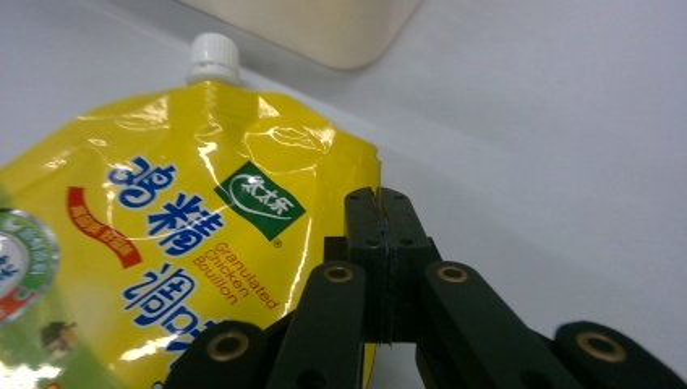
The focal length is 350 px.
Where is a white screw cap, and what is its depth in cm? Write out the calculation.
Pixel: (214, 54)
Edge pixels: (191, 57), (239, 58)
Size in the image = √((239 - 191)² + (58 - 57)²) = 48 px
Actual size ≈ 1.9 cm
Depth = focal length × actual size / size in the image = 350 × 1.9 / 48 = 13.9 cm
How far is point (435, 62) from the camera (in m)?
0.164
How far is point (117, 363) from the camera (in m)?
0.097
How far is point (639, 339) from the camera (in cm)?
11.4
